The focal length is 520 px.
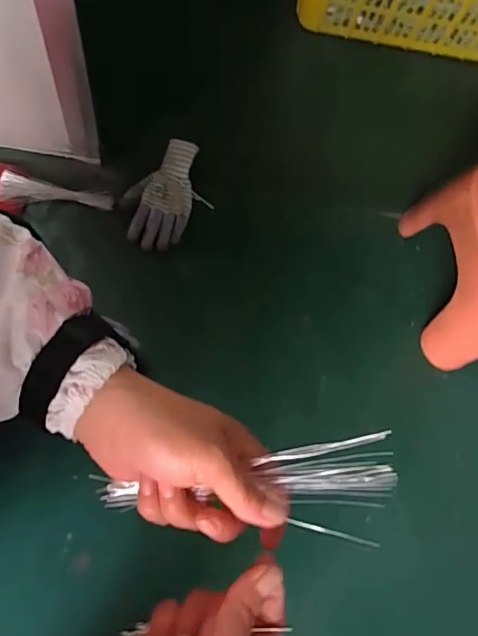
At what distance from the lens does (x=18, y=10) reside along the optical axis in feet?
2.133

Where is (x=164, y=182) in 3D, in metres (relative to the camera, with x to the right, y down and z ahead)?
(-0.125, -0.229, 0.882)

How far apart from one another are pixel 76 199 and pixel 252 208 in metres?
0.299

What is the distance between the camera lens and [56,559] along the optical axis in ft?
2.353

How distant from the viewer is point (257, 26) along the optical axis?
113.0 cm

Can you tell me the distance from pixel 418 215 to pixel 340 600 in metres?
0.617

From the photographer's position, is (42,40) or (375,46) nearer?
(42,40)

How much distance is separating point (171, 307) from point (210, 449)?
59.5 centimetres

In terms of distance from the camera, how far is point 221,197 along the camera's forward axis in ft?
3.017

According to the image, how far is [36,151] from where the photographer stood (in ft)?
2.898

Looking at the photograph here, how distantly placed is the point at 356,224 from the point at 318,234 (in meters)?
0.075

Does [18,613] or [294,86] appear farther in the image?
[294,86]

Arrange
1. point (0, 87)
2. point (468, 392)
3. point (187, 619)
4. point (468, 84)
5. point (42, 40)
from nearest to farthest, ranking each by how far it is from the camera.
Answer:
point (187, 619) < point (42, 40) < point (0, 87) < point (468, 392) < point (468, 84)

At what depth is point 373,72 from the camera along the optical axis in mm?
1136

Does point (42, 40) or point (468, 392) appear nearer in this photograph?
point (42, 40)

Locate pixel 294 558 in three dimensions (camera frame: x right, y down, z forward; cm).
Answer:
(8.6, 37.2, 80.3)

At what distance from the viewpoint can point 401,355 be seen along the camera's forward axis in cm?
87.5

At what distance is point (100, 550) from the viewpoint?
727 mm

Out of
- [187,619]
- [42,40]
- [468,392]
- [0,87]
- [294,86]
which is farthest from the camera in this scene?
[294,86]

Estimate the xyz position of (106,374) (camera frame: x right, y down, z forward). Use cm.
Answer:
(-7.5, 3.2, 29.4)

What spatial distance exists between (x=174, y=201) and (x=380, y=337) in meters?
0.421

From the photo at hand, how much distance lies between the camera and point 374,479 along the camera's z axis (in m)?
0.323

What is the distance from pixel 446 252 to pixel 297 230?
262mm
